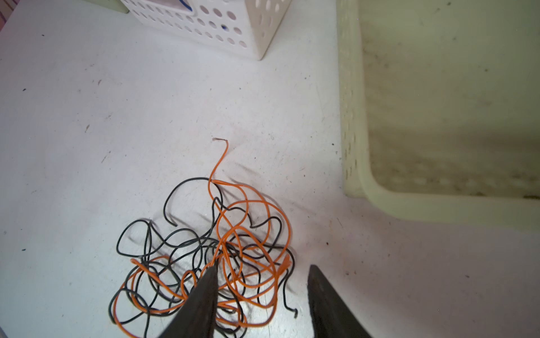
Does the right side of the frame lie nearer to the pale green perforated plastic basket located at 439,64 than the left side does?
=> yes
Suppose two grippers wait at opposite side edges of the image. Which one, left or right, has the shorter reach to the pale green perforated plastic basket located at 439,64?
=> right
